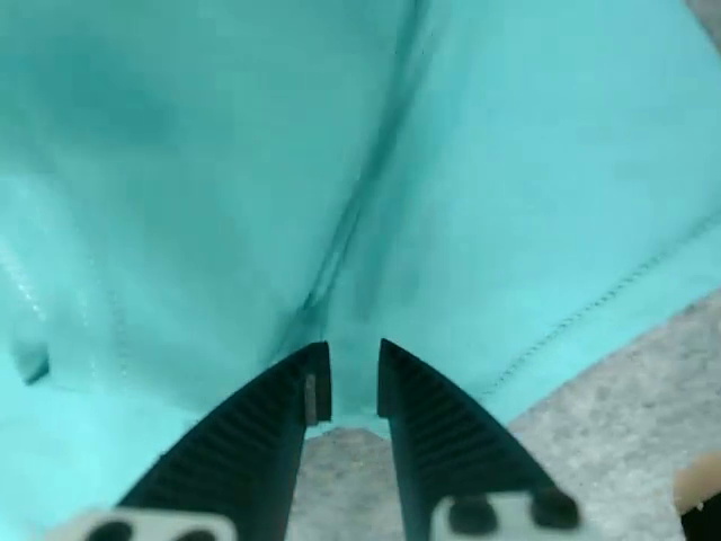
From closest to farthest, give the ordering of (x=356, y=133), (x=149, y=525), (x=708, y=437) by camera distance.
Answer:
1. (x=149, y=525)
2. (x=356, y=133)
3. (x=708, y=437)

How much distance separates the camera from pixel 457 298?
127mm

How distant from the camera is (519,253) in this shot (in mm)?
118

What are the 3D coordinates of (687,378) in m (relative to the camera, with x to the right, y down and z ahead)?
(0.081, 0.026, 0.126)

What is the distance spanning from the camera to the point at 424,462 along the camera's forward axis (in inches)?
3.51

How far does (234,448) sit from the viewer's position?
94 mm

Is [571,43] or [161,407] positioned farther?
[161,407]

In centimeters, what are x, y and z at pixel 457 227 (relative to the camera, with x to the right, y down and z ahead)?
(2.3, -1.0, 11.8)

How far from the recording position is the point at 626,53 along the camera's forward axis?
0.09 metres

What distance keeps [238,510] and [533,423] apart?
89 mm

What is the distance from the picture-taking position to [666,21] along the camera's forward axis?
0.281 ft

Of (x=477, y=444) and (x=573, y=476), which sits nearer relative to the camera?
(x=477, y=444)

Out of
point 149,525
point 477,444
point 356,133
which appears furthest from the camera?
point 356,133

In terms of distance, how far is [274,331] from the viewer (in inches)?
5.44

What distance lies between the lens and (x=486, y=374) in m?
0.13

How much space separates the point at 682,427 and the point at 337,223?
10.6 cm

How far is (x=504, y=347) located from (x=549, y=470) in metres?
0.05

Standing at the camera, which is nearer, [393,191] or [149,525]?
[149,525]

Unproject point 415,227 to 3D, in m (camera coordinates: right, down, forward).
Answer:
(0.013, -0.011, 0.122)

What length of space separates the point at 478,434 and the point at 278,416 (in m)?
0.04

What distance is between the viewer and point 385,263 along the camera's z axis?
0.420ft

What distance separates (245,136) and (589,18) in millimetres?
72

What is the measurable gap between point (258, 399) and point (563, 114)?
0.274 feet
